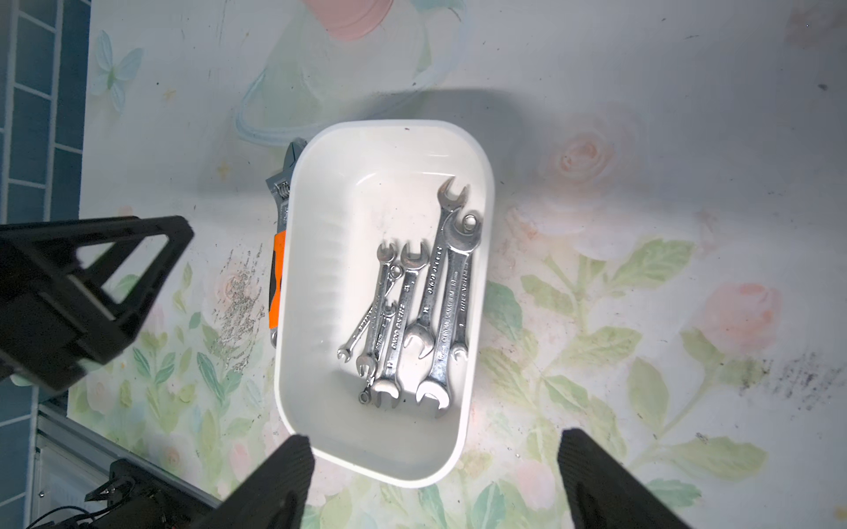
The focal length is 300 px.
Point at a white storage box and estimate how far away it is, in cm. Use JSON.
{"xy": [367, 156], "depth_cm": 27.0}
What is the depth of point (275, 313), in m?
0.320
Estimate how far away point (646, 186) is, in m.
0.225
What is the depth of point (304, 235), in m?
0.262
